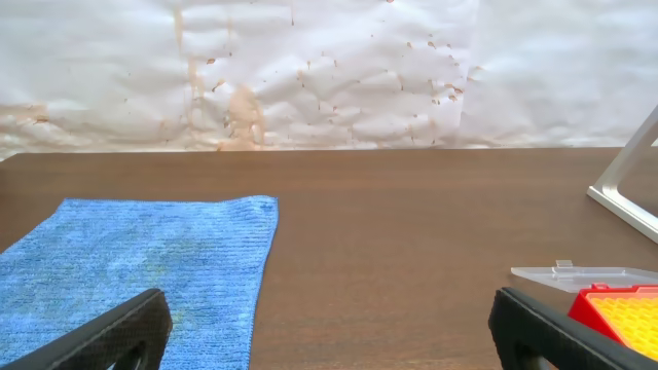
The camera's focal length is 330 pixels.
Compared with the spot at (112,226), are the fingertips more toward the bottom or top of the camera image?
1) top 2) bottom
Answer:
2
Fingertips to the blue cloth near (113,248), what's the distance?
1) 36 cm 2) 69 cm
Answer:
1
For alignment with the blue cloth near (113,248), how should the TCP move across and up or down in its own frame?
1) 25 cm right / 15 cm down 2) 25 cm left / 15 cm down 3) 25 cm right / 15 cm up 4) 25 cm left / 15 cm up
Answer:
2
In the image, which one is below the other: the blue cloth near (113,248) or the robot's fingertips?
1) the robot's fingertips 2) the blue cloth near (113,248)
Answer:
1
